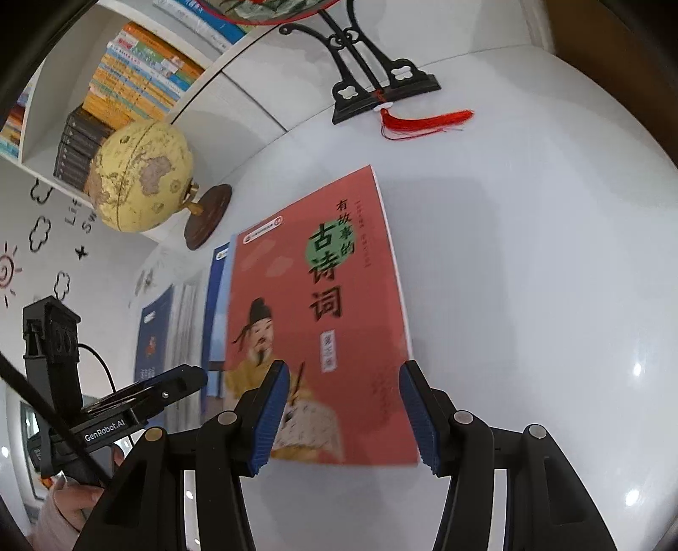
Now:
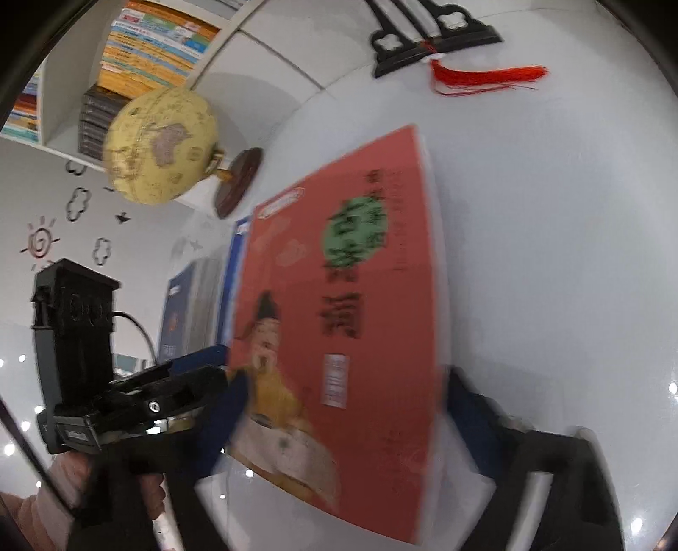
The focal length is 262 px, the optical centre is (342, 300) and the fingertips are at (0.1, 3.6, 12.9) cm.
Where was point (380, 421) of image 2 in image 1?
[368, 371]
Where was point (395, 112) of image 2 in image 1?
[352, 153]
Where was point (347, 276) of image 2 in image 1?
[329, 276]
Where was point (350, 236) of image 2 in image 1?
[328, 248]
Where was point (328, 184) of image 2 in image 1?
[305, 212]
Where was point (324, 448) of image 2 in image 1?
[324, 406]
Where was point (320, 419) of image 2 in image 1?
[319, 384]
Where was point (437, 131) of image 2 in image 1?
[388, 169]
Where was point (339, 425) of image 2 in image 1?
[334, 384]
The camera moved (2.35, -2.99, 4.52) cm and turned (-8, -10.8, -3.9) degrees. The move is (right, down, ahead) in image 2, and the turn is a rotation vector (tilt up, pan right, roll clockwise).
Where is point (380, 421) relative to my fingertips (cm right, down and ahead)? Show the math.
Same point in image 1: (368, 371)
Lens distortion: too large to triangulate
Depth by eye ≈ 10.6 cm
Right of the camera ≈ 1.7 cm
Down from the camera ≈ 5.4 cm
Offset = (right, down, depth) − fingertips = (1.7, 5.4, 10.6) − (0.1, 3.6, 12.9) = (1.6, 1.8, -2.3) cm
Would the fingertips close on that exact spot? maybe
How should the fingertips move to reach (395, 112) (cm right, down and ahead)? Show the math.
Same point in image 1: (352, 153)
Lens distortion: too large to triangulate
Depth by eye ≈ 18.5 cm
Right of the camera ≈ 4.8 cm
Down from the camera ≈ -16.7 cm
Offset = (right, down, depth) − fingertips = (4.8, -16.7, 18.5) − (0.1, 3.6, 12.9) = (4.7, -20.3, 5.6) cm
Would the fingertips close on that exact spot? no
